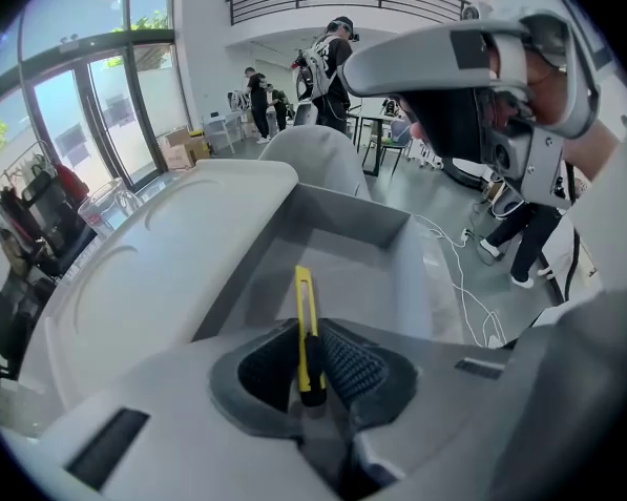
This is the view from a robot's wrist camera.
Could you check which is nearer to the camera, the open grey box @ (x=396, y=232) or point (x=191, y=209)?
Point (x=191, y=209).
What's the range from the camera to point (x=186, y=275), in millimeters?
76 millimeters.
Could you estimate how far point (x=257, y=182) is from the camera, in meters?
0.140 meters.
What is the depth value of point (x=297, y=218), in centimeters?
19.4 centimeters.
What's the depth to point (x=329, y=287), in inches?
5.8 inches.
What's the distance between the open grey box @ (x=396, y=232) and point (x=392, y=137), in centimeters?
236.0 centimeters.
